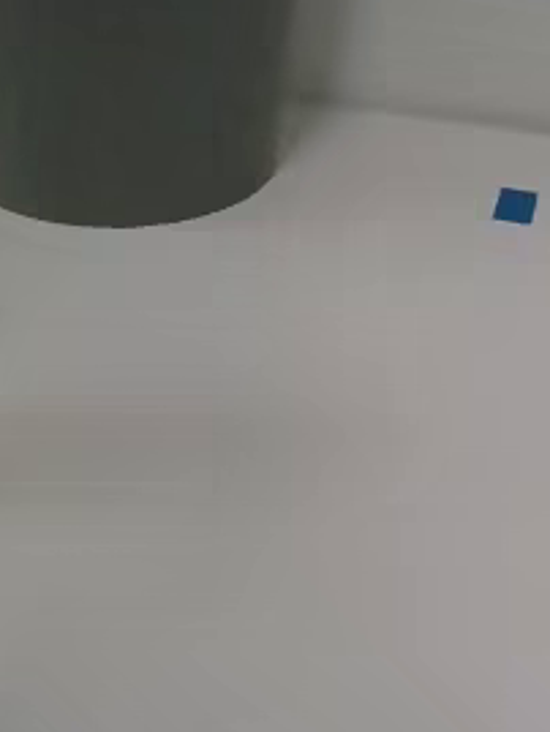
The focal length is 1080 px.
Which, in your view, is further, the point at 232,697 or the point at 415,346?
the point at 415,346

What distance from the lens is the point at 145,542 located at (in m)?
0.317

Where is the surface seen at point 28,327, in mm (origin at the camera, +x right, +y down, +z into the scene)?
(-93, -15, 413)

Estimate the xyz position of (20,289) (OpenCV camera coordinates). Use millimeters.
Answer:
(-102, -31, 436)

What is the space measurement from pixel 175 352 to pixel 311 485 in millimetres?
89

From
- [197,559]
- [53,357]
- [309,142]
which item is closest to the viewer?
[197,559]

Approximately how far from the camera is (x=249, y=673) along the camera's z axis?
0.912 ft

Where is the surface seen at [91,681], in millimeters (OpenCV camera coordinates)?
(-46, 79, 275)

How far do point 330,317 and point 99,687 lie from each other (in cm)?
19.2

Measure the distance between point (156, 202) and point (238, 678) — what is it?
0.258m

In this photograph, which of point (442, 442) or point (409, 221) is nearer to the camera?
point (442, 442)

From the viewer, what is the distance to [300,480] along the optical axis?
34.1 centimetres

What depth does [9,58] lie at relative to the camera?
17.34 inches

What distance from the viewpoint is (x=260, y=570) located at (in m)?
0.309

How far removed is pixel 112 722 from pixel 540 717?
0.105 meters

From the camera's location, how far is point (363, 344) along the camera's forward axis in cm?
40.9

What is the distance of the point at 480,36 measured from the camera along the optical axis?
57.4 centimetres

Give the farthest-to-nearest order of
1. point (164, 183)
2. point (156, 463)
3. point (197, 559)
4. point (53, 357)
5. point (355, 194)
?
1. point (355, 194)
2. point (164, 183)
3. point (53, 357)
4. point (156, 463)
5. point (197, 559)

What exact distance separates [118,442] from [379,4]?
333 mm

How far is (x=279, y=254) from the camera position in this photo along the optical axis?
46.7 cm

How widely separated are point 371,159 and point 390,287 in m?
0.136

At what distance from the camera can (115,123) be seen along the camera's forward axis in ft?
1.487

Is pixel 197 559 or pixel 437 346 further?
pixel 437 346
